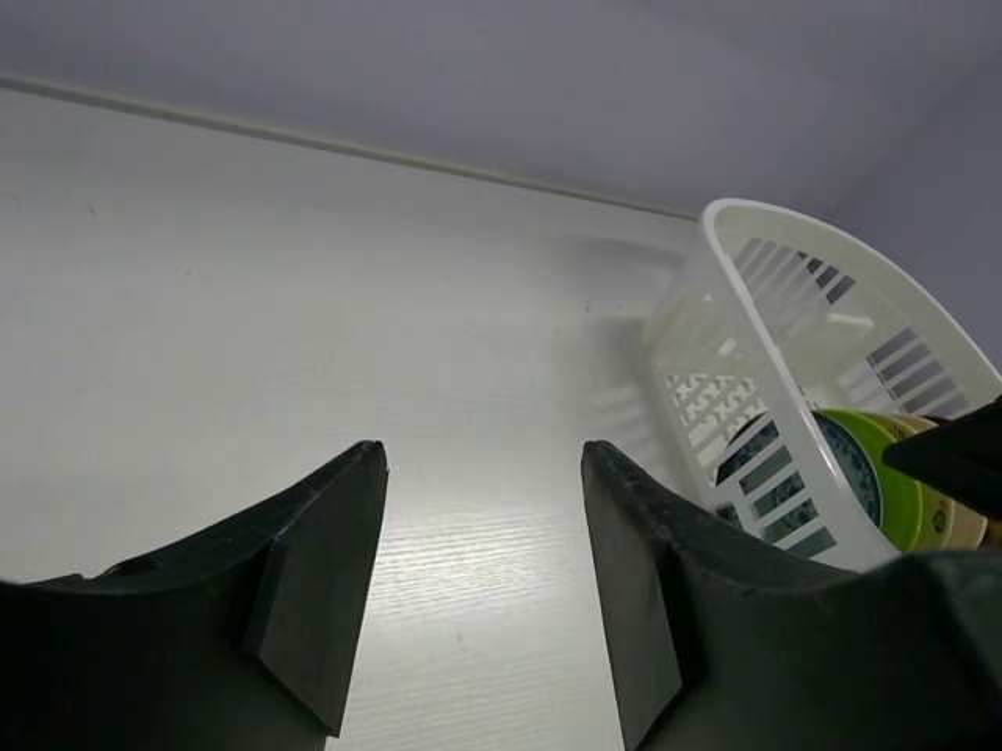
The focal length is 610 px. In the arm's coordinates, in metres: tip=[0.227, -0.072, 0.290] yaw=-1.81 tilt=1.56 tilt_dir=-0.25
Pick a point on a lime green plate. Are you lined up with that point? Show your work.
Lime green plate: pixel (899, 492)
Going straight down, the gripper lands at: (314, 686)
Error right in the picture ≈ 0.371 m
Error up in the picture ≈ 0.128 m
Picture right, in the arm's axes = (cos(yaw), sin(yaw)) = (cos(-1.81), sin(-1.81)) = (-0.237, -0.972)
Picture up, in the arm's axes = (-sin(yaw), cos(yaw)) = (0.972, -0.237)
Move = error right * picture right + error up * picture up = 0.371 * (-0.237, -0.972) + 0.128 * (0.972, -0.237) = (0.036, -0.391) m
New position = tip + move = (0.227, -0.072) + (0.036, -0.391) = (0.263, -0.463) m
Distance to move = sqrt(0.036^2 + (-0.391)^2) = 0.393 m
Lined up (within 0.02 m)? 0.393 >= 0.02, so no
